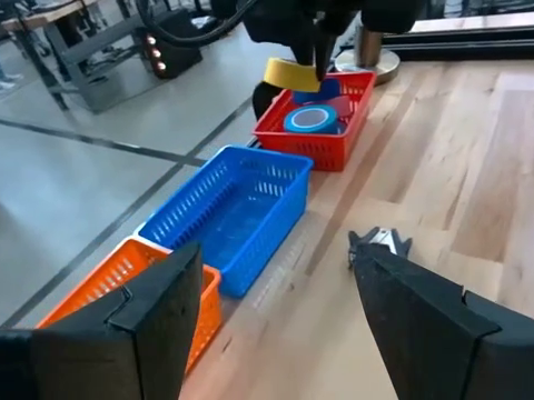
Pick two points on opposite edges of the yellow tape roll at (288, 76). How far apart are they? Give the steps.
True span ≈ 2.7 cm
Edge pixels: (290, 89), (296, 63)
Span in pixels = √((296 − 290)² + (89 − 63)²) = 27 px
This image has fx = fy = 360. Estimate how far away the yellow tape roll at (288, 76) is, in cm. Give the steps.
Depth = focal length × true span / span in pixels = 360 × 2.7 / 27 = 36.0 cm
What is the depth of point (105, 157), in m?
2.582
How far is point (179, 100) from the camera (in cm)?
301.1
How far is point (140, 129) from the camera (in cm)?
276.8
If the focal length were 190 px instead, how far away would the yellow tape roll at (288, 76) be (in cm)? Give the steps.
Depth = focal length × true span / span in pixels = 190 × 2.7 / 27 = 19.0 cm
